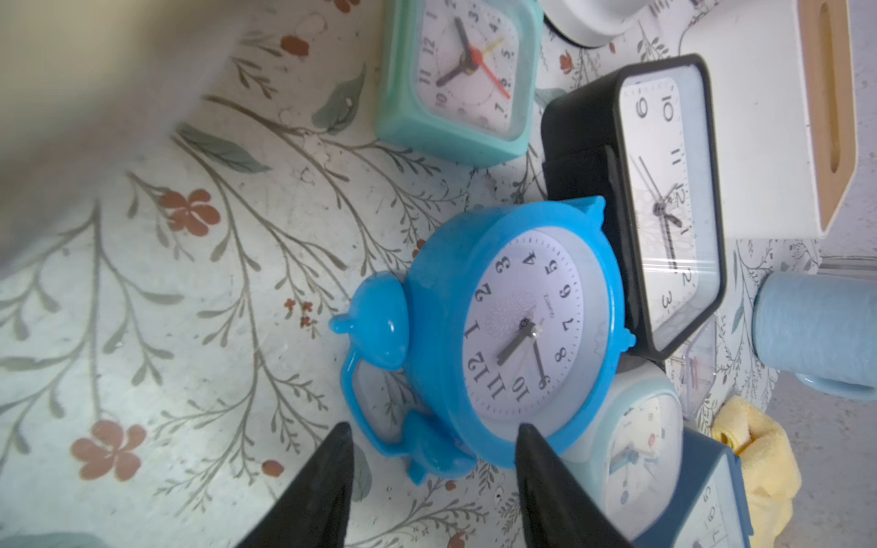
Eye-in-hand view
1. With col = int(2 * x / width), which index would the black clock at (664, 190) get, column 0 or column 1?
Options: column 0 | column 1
column 1
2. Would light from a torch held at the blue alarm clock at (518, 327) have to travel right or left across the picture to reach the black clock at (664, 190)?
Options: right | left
right
